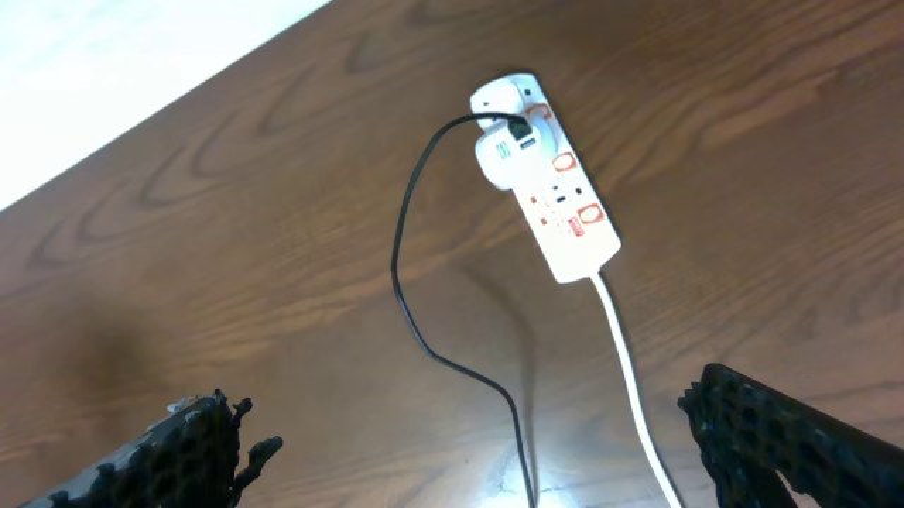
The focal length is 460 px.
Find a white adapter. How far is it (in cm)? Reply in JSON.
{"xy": [528, 161], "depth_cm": 40.1}
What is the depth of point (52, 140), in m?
0.580
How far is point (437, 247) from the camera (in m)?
0.474
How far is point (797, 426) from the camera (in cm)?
6.7
